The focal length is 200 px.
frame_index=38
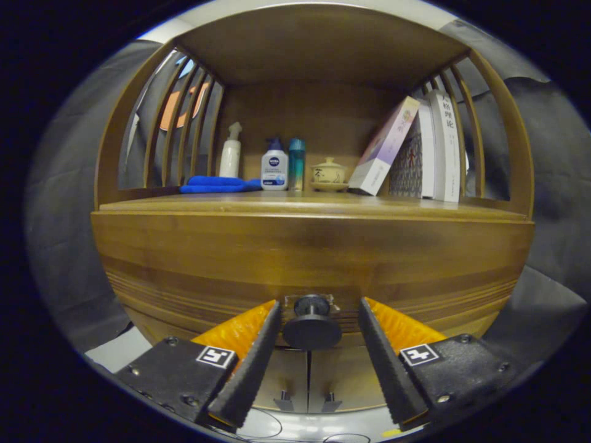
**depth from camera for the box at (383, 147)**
about 278 mm

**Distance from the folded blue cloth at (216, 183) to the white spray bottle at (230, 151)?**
about 134 mm

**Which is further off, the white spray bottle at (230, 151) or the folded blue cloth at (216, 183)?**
the white spray bottle

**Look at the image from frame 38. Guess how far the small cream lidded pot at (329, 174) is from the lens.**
about 383 mm

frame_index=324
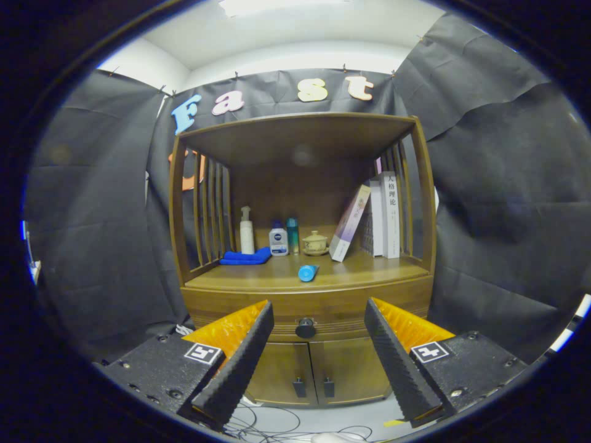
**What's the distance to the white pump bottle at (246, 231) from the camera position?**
about 658 mm

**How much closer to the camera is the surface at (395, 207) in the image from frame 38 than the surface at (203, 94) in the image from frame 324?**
985 mm

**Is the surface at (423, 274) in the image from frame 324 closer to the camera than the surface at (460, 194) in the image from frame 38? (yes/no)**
no

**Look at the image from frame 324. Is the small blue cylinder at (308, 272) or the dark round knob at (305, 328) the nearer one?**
the dark round knob

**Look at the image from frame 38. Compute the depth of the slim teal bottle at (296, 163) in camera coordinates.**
about 442 mm

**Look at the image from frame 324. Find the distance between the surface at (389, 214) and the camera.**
about 481 mm

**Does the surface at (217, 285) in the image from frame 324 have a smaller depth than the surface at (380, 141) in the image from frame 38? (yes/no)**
no

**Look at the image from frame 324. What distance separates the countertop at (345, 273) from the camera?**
about 414 mm

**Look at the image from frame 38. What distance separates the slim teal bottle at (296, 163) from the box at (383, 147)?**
about 216 mm

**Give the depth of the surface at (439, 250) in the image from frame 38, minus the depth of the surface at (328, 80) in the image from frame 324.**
-1021 mm

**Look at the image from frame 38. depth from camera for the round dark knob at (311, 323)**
about 95 mm

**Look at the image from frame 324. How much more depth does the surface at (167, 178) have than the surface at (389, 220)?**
about 555 mm

